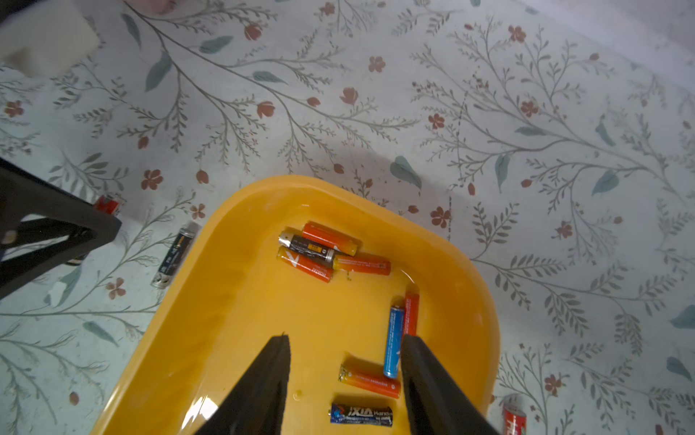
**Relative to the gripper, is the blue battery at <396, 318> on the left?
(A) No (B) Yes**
(A)

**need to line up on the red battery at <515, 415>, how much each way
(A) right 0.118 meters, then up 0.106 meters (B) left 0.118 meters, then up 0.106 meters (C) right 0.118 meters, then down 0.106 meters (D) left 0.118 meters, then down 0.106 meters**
(C)

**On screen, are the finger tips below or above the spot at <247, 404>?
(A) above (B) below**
(A)

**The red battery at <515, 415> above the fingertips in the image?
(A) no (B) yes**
(A)

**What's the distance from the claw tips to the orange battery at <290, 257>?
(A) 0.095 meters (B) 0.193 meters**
(A)

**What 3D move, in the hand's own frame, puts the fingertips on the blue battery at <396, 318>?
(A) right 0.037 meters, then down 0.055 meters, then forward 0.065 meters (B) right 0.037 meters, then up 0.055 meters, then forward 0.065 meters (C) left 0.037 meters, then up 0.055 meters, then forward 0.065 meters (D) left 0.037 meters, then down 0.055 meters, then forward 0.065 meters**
(A)

